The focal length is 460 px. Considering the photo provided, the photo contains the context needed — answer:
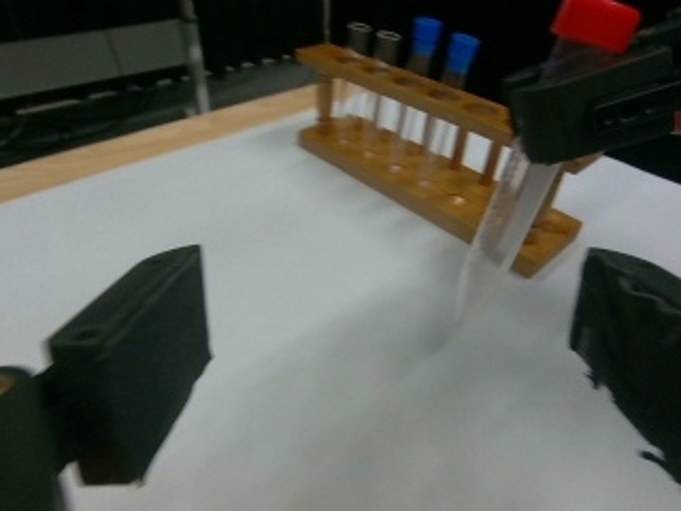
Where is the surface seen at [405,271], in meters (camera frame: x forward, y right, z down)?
(0.300, 0.042, 0.010)

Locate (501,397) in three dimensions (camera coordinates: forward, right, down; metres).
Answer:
(0.230, 0.081, 0.071)

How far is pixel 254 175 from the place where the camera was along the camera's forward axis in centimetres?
38.6

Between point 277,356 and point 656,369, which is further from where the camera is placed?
point 277,356

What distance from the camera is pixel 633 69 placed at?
0.391 ft

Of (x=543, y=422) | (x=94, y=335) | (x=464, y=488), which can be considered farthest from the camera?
(x=543, y=422)

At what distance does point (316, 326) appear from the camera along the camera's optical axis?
261 mm

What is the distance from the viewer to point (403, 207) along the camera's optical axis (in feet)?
1.172

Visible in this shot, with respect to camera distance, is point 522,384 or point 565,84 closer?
point 565,84

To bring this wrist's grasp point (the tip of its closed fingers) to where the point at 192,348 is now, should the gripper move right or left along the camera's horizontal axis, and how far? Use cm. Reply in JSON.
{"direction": "left", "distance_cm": 3.9}

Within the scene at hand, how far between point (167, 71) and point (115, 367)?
2303 mm

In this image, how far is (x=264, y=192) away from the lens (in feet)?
1.198

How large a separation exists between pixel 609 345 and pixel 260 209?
29.4 cm

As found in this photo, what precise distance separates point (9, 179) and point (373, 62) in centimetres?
32.9

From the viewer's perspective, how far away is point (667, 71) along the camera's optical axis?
0.392 ft

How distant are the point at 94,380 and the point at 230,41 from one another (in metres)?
2.434

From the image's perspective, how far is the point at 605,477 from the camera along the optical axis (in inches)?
7.90

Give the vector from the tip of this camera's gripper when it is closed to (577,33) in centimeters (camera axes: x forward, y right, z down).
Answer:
(0.9, 5.2, -6.6)

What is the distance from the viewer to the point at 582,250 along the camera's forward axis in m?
0.325

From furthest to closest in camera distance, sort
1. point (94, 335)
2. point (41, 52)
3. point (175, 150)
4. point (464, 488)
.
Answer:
point (41, 52) > point (175, 150) > point (464, 488) > point (94, 335)

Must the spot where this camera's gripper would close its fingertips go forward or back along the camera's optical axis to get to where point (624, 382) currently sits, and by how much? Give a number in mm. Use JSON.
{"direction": "back", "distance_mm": 36}

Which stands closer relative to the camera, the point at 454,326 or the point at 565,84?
the point at 565,84

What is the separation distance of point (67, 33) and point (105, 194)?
166.5 cm

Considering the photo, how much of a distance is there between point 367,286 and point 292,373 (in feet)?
0.256

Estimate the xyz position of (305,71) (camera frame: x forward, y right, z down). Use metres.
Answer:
(2.426, -0.184, -0.969)

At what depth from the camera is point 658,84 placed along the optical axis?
0.119 m

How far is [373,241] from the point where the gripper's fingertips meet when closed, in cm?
21.1
